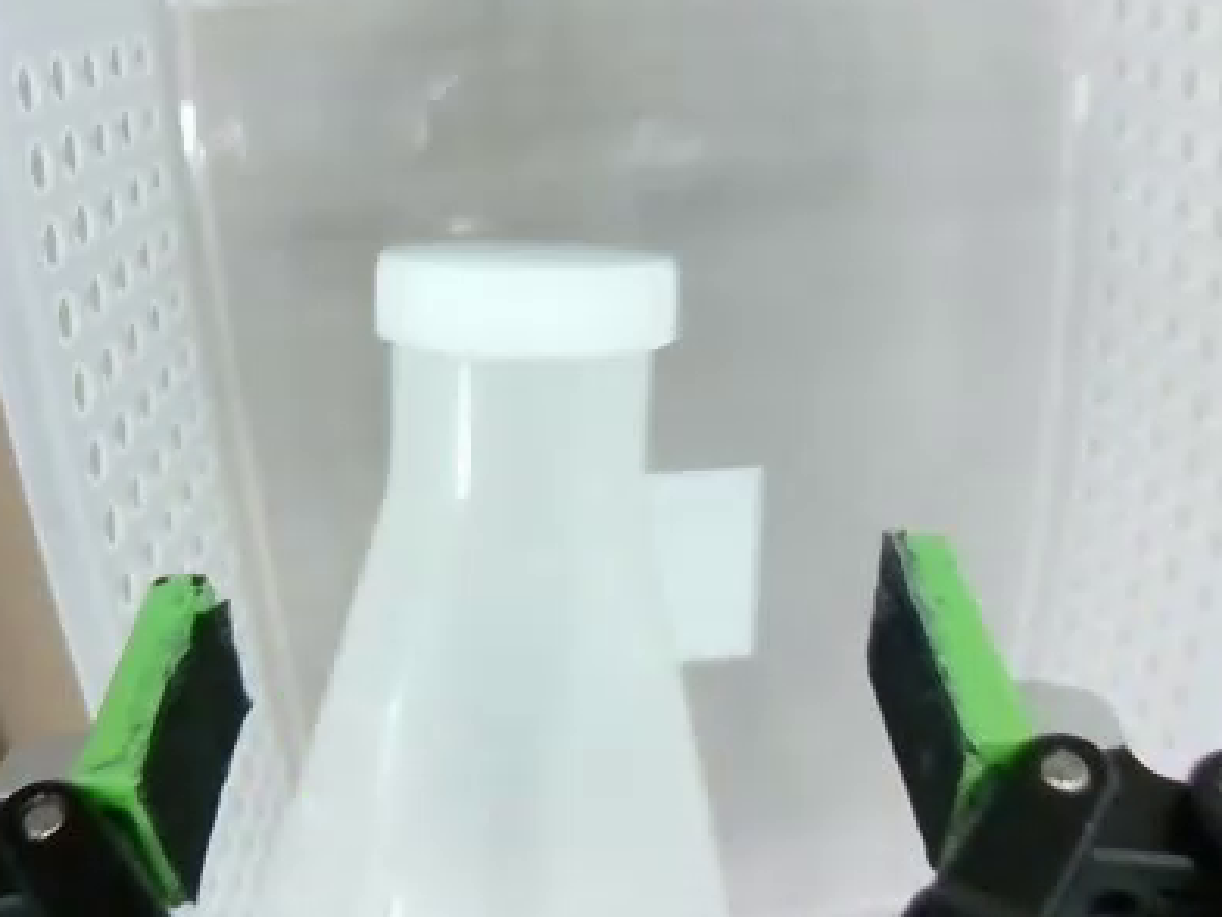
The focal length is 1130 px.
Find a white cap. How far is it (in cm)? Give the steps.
Position in the image: (447, 297)
Opposite edges: (378, 300), (674, 300)
Size in pixels = 674 − 378 = 296 px
True size ≈ 4.8 cm
Depth = focal length × true size / size in pixels = 1130 × 4.8 / 296 = 18.3 cm
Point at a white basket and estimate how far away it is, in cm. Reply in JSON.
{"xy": [974, 113], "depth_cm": 22.1}
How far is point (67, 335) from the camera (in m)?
0.166
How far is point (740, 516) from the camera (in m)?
0.247
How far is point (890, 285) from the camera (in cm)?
23.2
